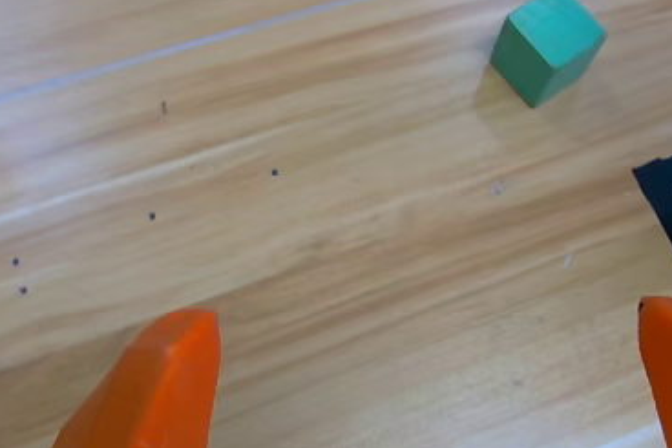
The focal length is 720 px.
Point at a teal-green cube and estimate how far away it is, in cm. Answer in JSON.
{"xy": [548, 41], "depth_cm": 37.4}
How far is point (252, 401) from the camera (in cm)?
34.7
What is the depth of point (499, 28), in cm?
42.2
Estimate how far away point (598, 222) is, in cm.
39.3
